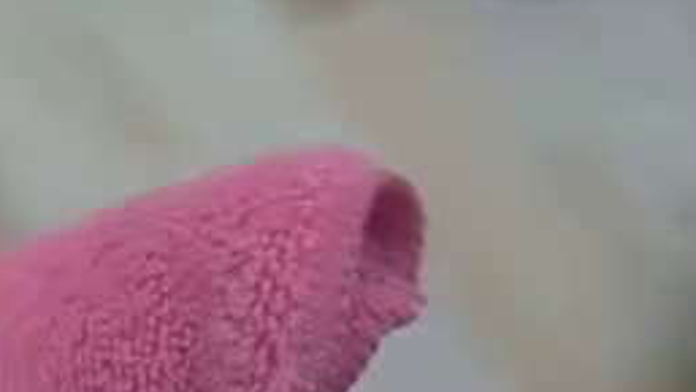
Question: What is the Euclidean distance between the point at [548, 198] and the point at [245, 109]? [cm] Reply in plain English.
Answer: Straight line: 8.7 centimeters.

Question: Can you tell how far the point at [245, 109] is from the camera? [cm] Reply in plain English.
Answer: I'd estimate 24.5 centimeters.

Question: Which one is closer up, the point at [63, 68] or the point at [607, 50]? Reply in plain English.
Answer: That would be the point at [63, 68].

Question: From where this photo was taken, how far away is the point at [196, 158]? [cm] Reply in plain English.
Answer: I'd estimate 23.6 centimeters.

